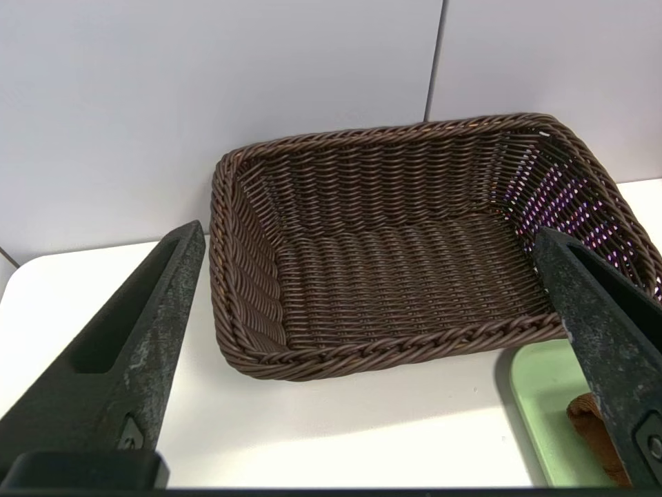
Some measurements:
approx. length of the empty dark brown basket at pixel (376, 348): 30cm.
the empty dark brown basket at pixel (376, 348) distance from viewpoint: 26cm.
